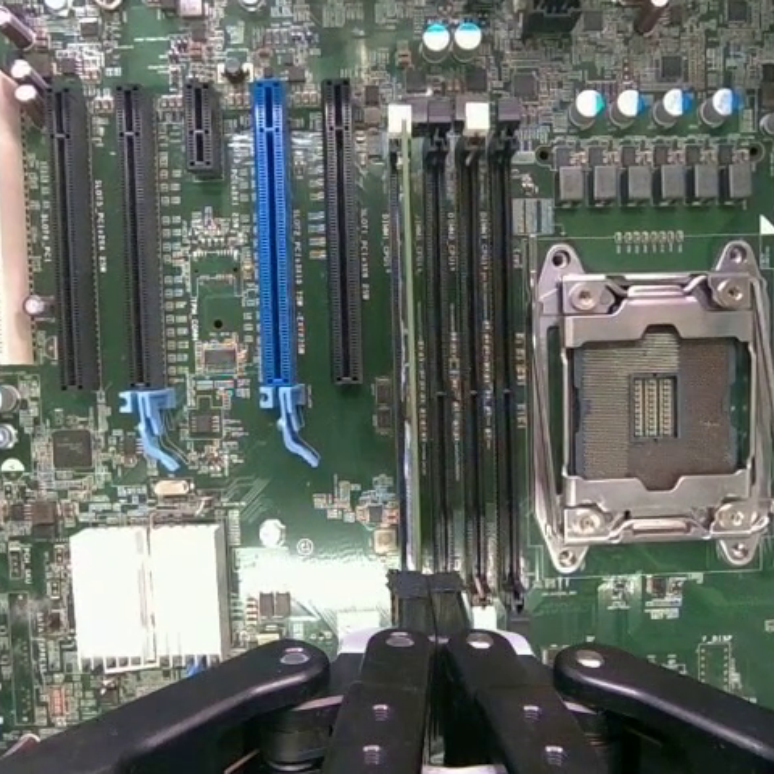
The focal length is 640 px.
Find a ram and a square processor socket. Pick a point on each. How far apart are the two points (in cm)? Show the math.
Ram: pixel (402, 371), depth ≈ 19.7 cm
Square processor socket: pixel (658, 408), depth ≈ 19.9 cm
Difference in the image plane ≈ 8.1 cm
Depth difference = 19.9 - 19.7 = 0.2 cm
Total distance = √(difference in the image plane² + depth difference²) = √(8.1² + 0.2²) = 8.1 cm
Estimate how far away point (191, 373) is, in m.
0.20
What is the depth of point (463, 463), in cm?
19.9
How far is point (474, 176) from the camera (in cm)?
19.5
